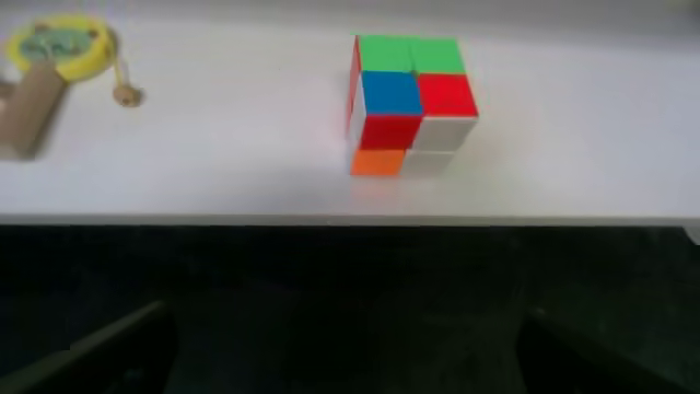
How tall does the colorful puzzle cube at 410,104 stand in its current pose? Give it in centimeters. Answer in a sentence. In this pose, the height of the colorful puzzle cube at 410,104 is 5 centimeters.
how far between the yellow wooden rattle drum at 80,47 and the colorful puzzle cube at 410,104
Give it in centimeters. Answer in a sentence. The vector from the yellow wooden rattle drum at 80,47 to the colorful puzzle cube at 410,104 has a length of 19 centimeters.
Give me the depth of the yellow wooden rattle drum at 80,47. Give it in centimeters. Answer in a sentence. In this image, the depth of the yellow wooden rattle drum at 80,47 is roughly 20 centimeters.
